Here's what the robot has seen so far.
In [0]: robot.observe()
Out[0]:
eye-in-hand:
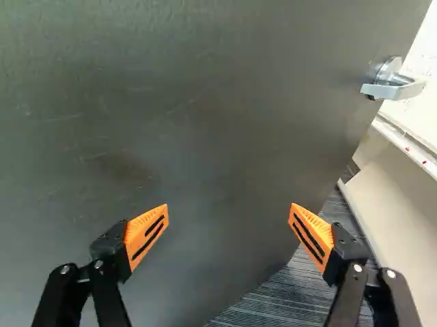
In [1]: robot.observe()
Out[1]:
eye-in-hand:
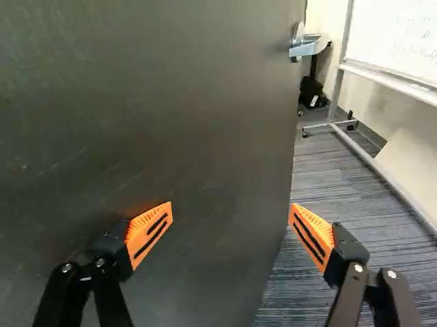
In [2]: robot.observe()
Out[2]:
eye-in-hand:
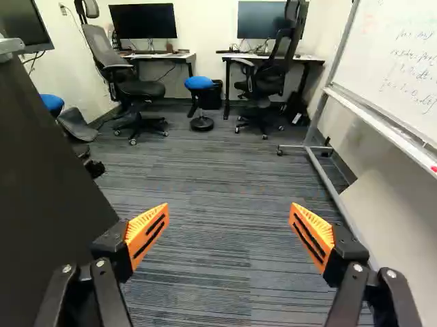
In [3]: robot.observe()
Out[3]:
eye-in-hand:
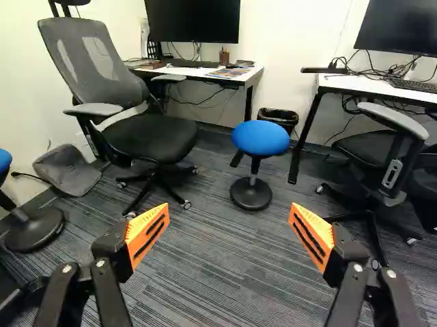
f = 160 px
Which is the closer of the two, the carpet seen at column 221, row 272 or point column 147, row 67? carpet seen at column 221, row 272
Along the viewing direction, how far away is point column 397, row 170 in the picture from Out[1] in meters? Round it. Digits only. 1.09
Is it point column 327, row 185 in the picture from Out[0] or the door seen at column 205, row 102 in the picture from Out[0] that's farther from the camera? point column 327, row 185 in the picture from Out[0]
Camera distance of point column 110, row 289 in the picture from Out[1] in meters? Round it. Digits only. 0.09
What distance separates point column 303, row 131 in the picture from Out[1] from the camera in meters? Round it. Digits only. 1.83
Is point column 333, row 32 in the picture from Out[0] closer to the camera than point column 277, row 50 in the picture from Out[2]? Yes
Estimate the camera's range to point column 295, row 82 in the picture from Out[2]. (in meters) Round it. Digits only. 2.46
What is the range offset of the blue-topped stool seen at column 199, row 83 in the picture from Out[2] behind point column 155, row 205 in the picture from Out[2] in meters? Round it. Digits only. 0.53
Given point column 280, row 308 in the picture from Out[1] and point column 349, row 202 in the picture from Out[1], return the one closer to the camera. point column 280, row 308 in the picture from Out[1]
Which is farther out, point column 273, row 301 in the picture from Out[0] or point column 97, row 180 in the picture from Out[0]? point column 273, row 301 in the picture from Out[0]
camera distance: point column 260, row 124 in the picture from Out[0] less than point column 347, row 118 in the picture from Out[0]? Yes
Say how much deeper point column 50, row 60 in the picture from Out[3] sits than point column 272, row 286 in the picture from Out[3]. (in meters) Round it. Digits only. 0.22
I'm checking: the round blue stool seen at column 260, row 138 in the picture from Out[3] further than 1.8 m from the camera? No
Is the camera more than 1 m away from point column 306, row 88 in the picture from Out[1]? Yes
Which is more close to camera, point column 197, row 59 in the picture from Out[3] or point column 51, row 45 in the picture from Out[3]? point column 51, row 45 in the picture from Out[3]
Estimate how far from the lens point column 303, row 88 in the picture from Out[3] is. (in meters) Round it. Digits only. 1.49
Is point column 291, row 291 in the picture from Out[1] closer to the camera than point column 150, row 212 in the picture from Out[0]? No
